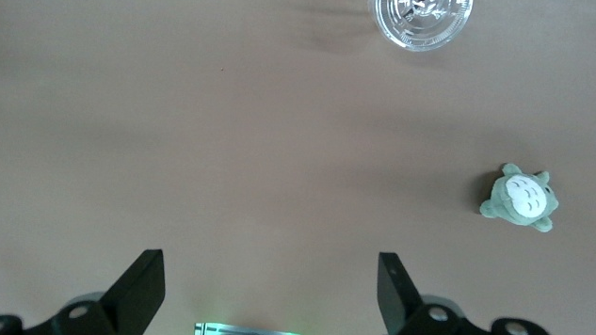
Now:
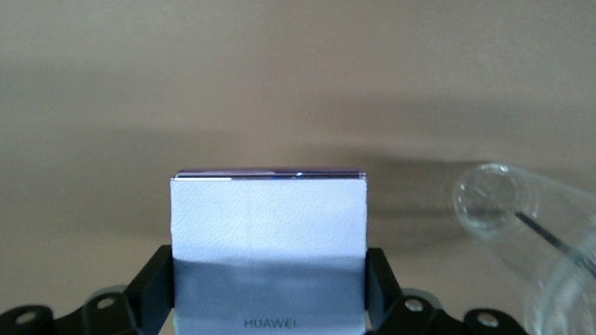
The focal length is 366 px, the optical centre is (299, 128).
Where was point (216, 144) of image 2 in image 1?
out of view
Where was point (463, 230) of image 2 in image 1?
[372, 25]
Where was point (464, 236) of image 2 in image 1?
[373, 30]
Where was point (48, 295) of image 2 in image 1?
[116, 52]
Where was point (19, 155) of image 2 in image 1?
out of view
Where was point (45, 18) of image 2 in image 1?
out of view
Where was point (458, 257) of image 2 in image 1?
[368, 44]
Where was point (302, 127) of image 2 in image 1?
out of view
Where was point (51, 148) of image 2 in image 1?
out of view
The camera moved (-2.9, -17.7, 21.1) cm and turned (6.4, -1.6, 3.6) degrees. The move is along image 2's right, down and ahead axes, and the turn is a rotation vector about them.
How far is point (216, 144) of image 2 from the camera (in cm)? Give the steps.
Same point in image 1: out of view, so can't triangulate
Depth: about 28.7 cm
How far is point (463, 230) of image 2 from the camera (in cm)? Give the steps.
Same point in image 1: (372, 25)
Lens distortion: small
Without the rotation = (372, 25) rotated by (-6.4, 1.6, -3.6) degrees = (375, 63)
Parallax in y = 63 - 230 = -167 px
Pixels from centre = 63 - 128 = -65 px
Depth = (focal length * move down - pixels from centre * move ahead) / parallax = (366 * (-17.7) - (-65) * 21.1) / (-167) = (-6478.2 - (-1371.5)) / (-167) = -5106.7 / (-167) = 30.6 cm
